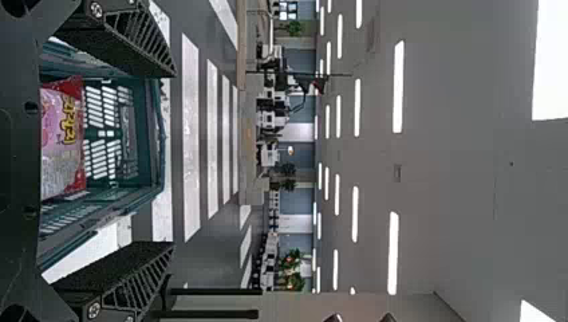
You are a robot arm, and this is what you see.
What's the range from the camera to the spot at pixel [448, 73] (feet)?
~9.4 ft

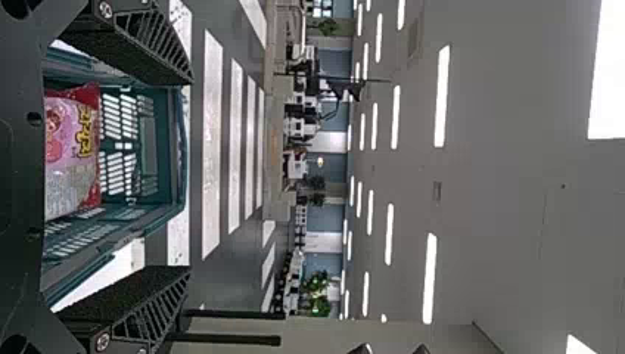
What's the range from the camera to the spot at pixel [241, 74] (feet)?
~14.5 ft

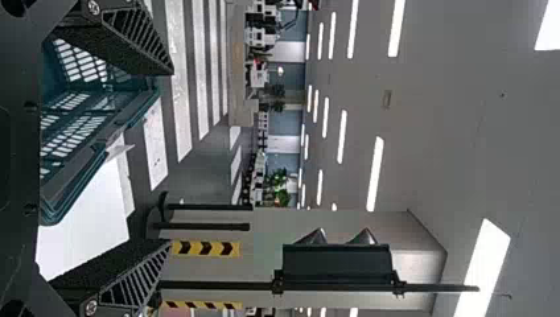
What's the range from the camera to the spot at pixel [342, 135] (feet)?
~21.7 ft

